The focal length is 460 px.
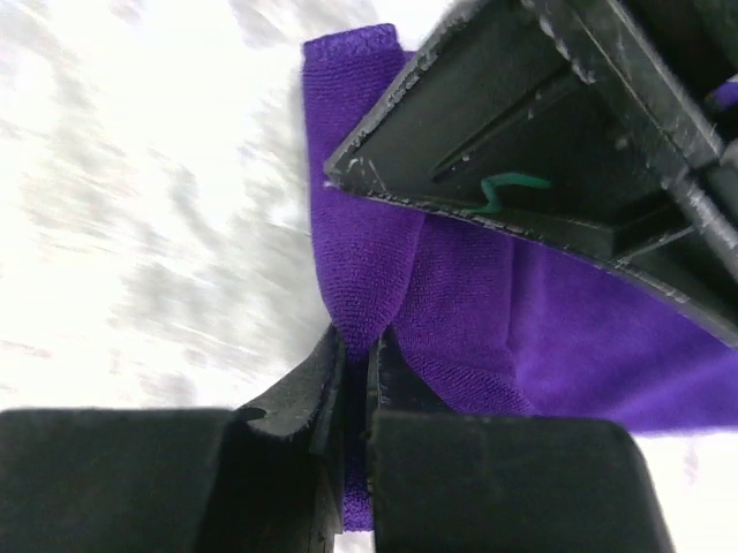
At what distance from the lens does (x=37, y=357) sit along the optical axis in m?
0.17

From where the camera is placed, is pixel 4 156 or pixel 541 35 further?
pixel 4 156

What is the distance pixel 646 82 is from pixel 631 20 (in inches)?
0.41

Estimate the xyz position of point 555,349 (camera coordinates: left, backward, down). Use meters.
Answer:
(-0.074, -0.188, 0.031)

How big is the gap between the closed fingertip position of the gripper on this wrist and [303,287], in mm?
36

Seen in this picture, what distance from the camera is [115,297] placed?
0.541 ft

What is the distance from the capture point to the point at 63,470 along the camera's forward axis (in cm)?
3.1

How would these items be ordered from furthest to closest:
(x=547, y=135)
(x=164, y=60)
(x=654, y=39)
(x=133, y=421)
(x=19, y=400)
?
(x=19, y=400) → (x=164, y=60) → (x=547, y=135) → (x=654, y=39) → (x=133, y=421)

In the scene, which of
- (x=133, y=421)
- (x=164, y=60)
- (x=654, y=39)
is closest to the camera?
(x=133, y=421)

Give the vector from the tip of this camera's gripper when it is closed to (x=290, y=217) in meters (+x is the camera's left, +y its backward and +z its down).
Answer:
(0.027, -0.017, -0.039)

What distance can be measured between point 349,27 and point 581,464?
0.16 m

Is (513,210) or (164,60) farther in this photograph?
(164,60)

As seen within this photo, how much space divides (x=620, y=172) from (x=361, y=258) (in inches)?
2.74

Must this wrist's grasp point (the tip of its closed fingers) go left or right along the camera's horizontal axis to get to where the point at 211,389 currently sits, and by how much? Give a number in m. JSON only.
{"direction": "left", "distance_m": 0.061}

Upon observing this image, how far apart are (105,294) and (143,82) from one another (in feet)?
0.25

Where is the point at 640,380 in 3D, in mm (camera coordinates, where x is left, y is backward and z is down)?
(-112, -191, 45)

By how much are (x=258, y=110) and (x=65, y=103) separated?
0.204 ft

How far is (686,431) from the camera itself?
0.21 meters

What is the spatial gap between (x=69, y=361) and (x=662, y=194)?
0.20m

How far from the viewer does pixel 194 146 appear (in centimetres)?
15.6

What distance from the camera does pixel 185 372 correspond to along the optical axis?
0.576 feet

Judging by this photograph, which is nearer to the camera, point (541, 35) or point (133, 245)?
point (541, 35)

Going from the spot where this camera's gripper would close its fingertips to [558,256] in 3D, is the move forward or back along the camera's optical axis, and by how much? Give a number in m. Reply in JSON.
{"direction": "forward", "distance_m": 0.029}

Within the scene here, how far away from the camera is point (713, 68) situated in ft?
0.24

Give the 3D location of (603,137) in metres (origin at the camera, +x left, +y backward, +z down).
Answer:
(-0.048, -0.096, -0.029)

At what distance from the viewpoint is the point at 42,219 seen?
15.5 cm

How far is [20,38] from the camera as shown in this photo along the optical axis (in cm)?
14.1
